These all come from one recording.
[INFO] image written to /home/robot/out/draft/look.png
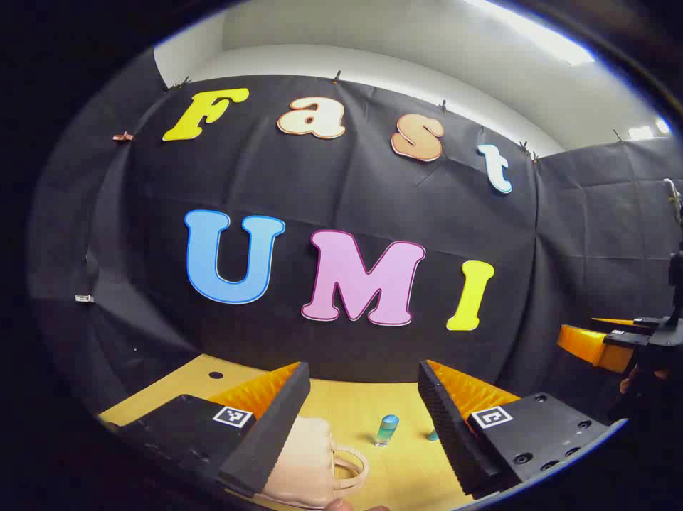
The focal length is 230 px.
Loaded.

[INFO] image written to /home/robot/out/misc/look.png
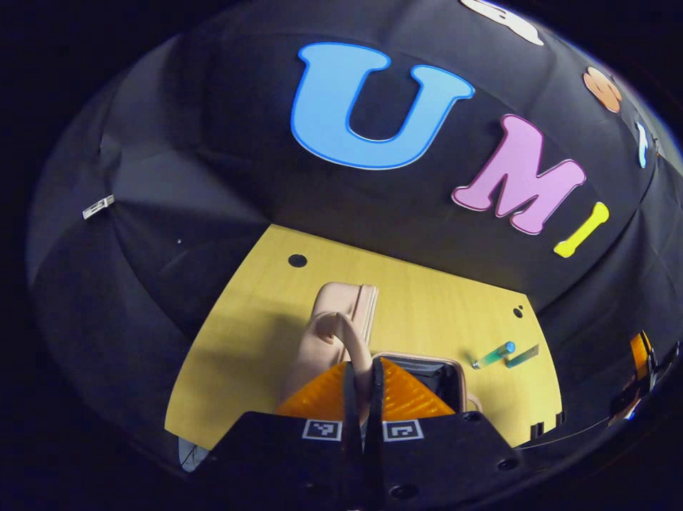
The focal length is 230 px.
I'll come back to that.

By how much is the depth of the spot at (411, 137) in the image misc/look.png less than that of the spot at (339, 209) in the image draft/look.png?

295 millimetres

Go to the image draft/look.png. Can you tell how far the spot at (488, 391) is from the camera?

about 74 millimetres

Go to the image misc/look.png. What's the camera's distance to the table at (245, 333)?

about 448 millimetres

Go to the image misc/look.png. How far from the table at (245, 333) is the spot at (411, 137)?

about 580 millimetres

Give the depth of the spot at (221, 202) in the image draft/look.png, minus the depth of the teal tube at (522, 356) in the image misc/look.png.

195 millimetres

